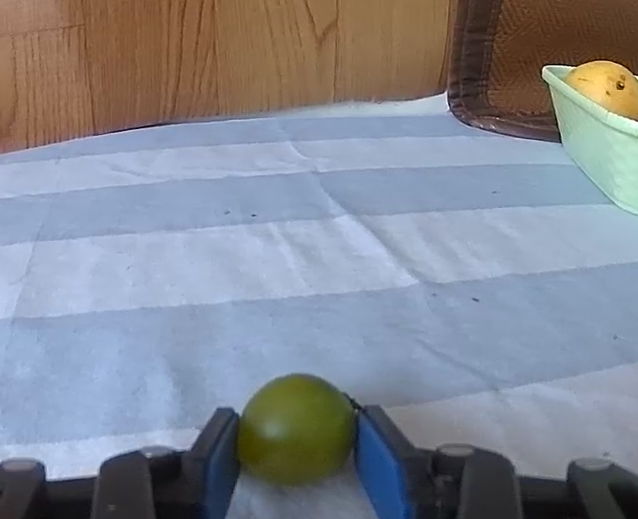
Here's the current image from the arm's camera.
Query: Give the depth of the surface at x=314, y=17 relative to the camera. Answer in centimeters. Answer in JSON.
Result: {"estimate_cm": 43.2}
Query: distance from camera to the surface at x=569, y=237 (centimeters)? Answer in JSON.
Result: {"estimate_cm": 28.7}
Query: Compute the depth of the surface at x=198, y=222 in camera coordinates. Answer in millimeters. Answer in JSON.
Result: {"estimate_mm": 286}
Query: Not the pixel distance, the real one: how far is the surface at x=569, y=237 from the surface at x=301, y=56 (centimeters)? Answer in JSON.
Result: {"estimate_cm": 24.9}
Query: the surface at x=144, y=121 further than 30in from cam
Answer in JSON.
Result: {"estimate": false}
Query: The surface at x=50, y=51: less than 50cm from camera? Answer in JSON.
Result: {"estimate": true}
